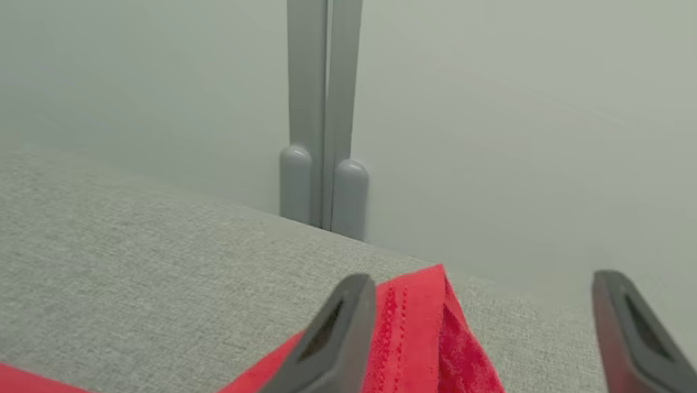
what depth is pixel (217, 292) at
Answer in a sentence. Seen from the camera, pixel (217, 292) lies at a depth of 27.9 cm.
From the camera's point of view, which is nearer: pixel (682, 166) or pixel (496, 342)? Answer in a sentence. In the comparison between pixel (682, 166) and pixel (496, 342), the closer to the camera is pixel (496, 342).
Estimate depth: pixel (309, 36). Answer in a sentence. From the lens, pixel (309, 36) is about 58.6 cm away.
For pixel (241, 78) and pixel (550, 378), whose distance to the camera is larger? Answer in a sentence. In terms of distance to the camera, between pixel (241, 78) and pixel (550, 378) the larger belongs to pixel (241, 78).
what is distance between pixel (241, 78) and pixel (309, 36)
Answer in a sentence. The estimated distance from pixel (309, 36) to pixel (241, 78) is 10.0 cm.
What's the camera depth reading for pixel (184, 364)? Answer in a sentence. Pixel (184, 364) lies at roughly 23.8 cm from the camera.
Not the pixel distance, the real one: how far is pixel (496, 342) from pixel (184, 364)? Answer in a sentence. distance from pixel (496, 342) to pixel (184, 364) is roughly 14.4 cm
